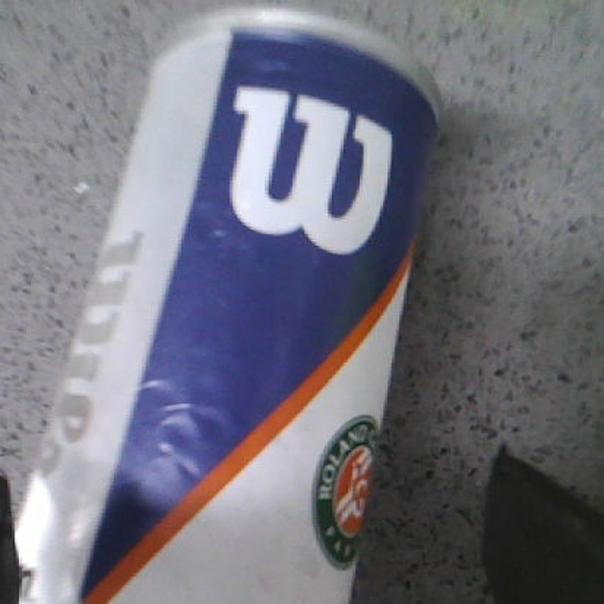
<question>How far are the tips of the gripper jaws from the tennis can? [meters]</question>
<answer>0.030 m</answer>
